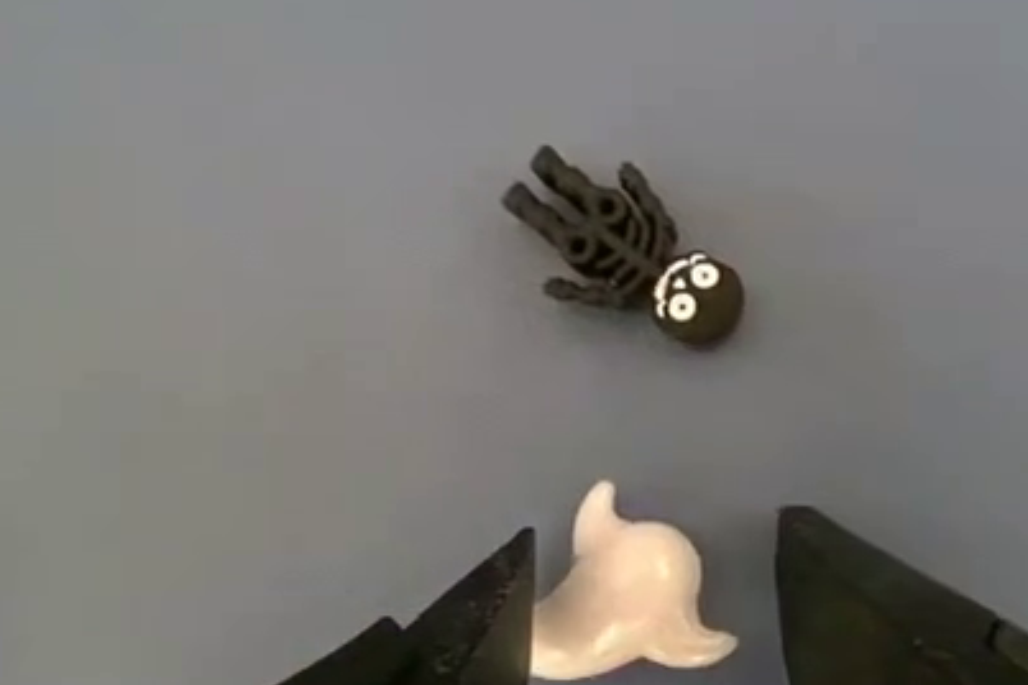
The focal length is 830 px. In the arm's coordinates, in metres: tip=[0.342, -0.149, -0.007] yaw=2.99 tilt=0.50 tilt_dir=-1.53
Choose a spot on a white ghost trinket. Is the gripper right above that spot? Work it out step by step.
White ghost trinket: at (617, 591)
Spot straight below the gripper: (633, 554)
Error right in the picture ≈ -0.002 m
Error up in the picture ≈ -0.004 m
Picture right, in the arm's axes = (cos(yaw), sin(yaw)) = (cos(2.99), sin(2.99)) = (-0.989, 0.151)
Picture up, in the arm's axes = (-sin(yaw), cos(yaw)) = (-0.151, -0.989)
Move = error right · picture right + error up · picture up = -0.002 · (-0.989, 0.151) + (-0.004) · (-0.151, -0.989) = (0.003, 0.004) m
Target = tip + move = (0.342, -0.149) + (0.003, 0.004) = (0.345, -0.145) m
Length of the move = √(0.003² + 0.004²) = 0.005 m
Lined up (within 0.02 m)? 0.005 < 0.02, so yes
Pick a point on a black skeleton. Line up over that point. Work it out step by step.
Black skeleton: at (622, 244)
Spot straight below the gripper: (633, 554)
Error right in the picture ≈ -0.001 m
Error up in the picture ≈ 0.039 m
Picture right, in the arm's axes = (cos(yaw), sin(yaw)) = (cos(2.99), sin(2.99)) = (-0.989, 0.151)
Picture up, in the arm's axes = (-sin(yaw), cos(yaw)) = (-0.151, -0.989)
Move = error right · picture right + error up · picture up = -0.001 · (-0.989, 0.151) + 0.039 · (-0.151, -0.989) = (-0.005, -0.039) m
Target = tip + move = (0.342, -0.149) + (-0.005, -0.039) = (0.337, -0.188) m
Length of the move = √((-0.005)² + (-0.039)²) = 0.039 m
Lined up before the move (within 0.02 m)? 0.039 ≥ 0.02, so no
